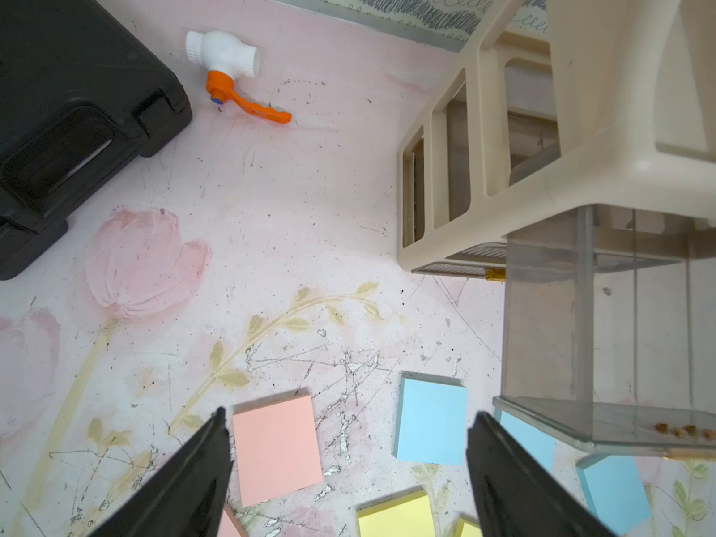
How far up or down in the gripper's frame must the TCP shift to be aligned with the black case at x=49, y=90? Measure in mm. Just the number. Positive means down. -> -94
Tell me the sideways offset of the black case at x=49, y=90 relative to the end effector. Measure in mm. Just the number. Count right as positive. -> -251
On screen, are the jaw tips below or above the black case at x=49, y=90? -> below
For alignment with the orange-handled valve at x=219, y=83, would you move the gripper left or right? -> left
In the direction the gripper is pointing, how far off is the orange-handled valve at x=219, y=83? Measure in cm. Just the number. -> 30.9
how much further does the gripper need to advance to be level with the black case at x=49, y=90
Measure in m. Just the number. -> 0.222
